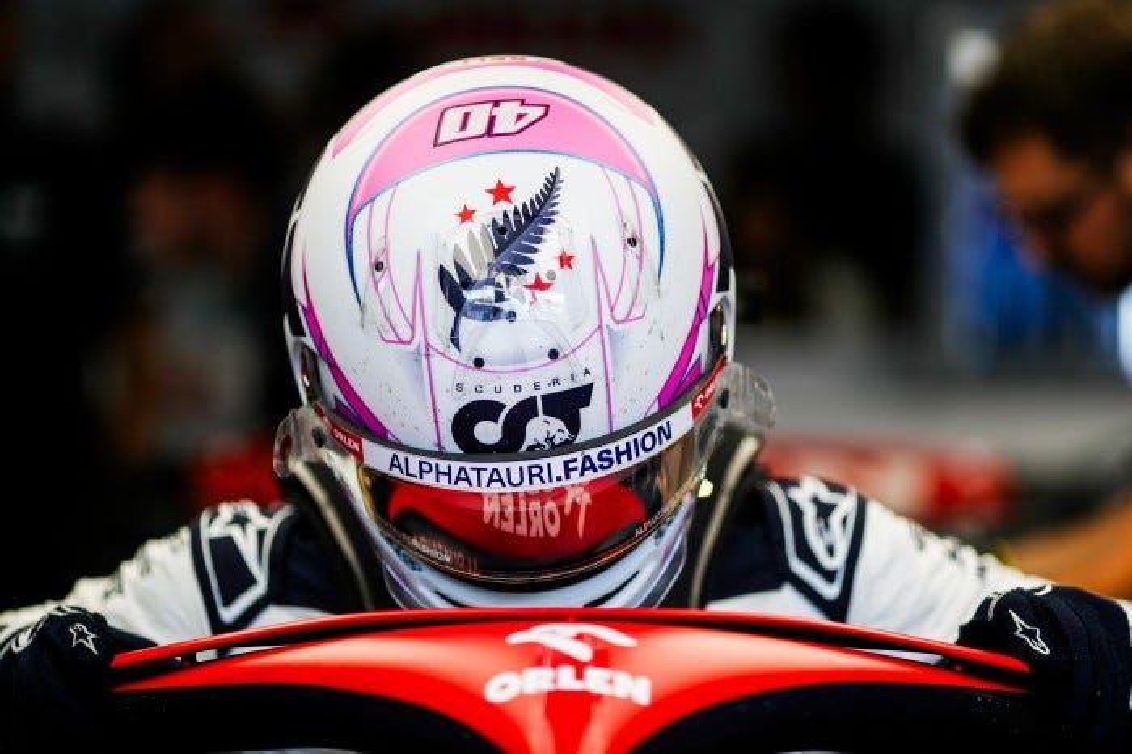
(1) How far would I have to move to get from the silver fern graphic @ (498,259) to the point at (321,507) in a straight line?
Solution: 0.24 m
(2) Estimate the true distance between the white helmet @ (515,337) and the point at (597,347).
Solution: 0.05 m
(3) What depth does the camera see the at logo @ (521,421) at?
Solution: 1.56 m
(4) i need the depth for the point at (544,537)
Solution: 1.59 m
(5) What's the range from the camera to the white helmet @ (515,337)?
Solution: 1.56 m
